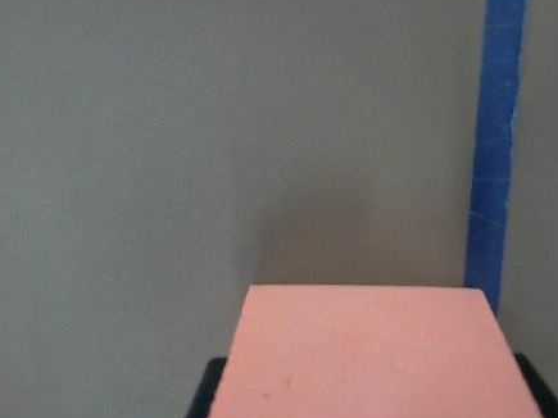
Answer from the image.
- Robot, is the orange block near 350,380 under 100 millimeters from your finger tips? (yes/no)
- yes
